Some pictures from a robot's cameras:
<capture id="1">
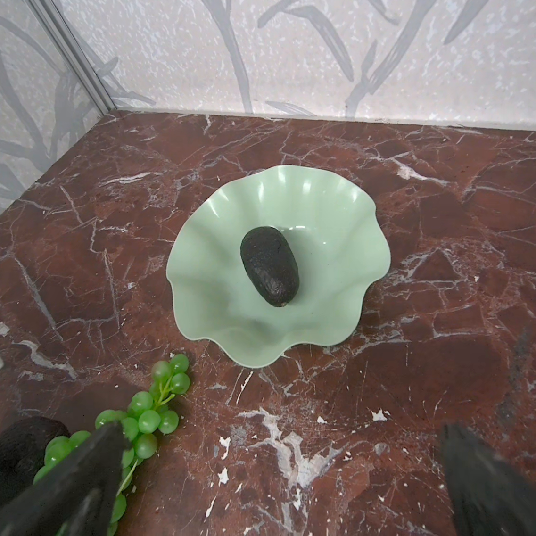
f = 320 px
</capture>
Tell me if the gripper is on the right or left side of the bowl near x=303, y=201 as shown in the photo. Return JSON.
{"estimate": "left"}

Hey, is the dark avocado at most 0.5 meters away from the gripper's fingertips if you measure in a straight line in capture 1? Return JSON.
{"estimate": true}

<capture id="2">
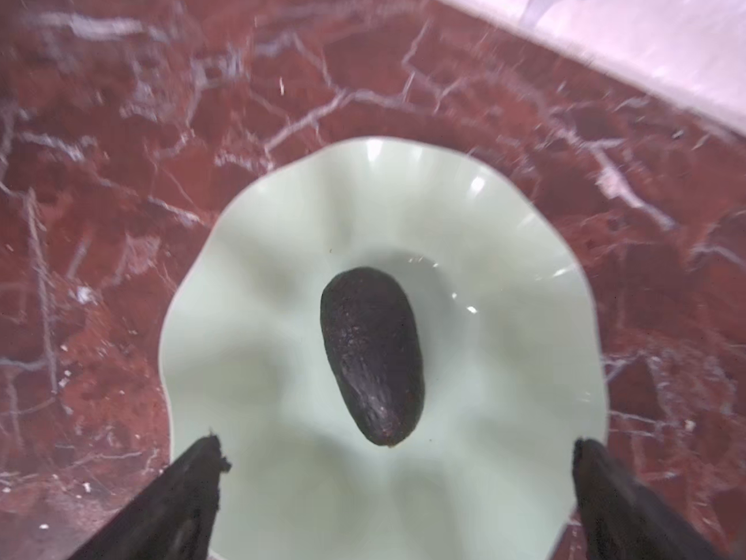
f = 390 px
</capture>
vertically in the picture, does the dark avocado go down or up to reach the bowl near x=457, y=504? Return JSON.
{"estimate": "down"}

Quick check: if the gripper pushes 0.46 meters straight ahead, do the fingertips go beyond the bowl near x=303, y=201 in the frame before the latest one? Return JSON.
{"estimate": true}

